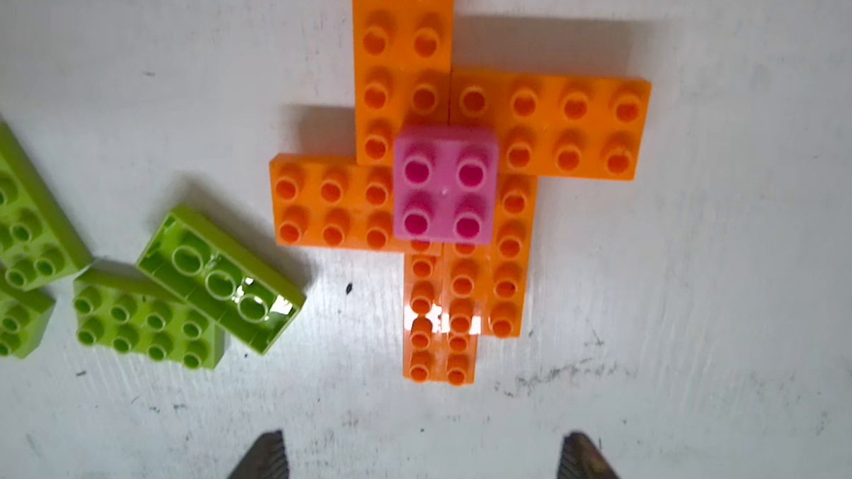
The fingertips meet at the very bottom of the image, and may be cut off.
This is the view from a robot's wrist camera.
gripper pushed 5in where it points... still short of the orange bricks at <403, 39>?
no
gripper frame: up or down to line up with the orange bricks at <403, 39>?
up
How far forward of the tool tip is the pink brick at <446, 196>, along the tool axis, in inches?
2.7
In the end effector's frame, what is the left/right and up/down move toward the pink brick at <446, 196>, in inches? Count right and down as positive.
[0.2, -0.9]
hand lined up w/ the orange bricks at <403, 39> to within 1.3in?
no
